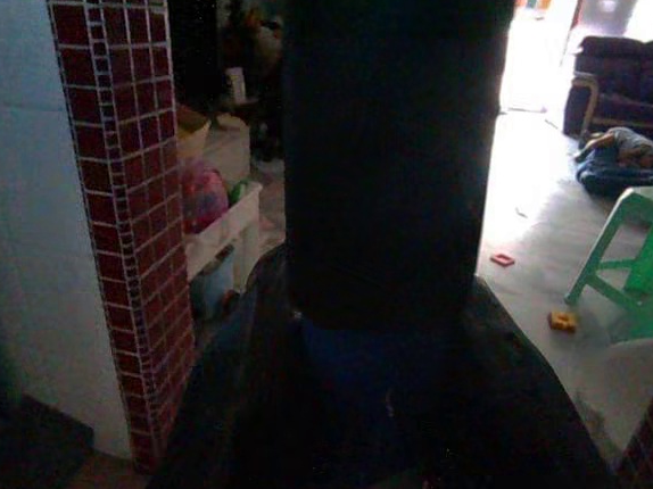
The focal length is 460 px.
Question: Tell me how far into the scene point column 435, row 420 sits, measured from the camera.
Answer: around 2.7 inches

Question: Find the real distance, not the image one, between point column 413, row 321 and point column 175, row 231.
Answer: around 31.0 inches

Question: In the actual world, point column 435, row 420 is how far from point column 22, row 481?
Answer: around 42.0 inches

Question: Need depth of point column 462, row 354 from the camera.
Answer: around 2.6 inches

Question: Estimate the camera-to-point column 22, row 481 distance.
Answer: around 33.8 inches

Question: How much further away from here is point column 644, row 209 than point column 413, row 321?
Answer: around 48.8 inches

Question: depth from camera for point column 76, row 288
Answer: around 29.5 inches

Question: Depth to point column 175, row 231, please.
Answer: around 31.5 inches

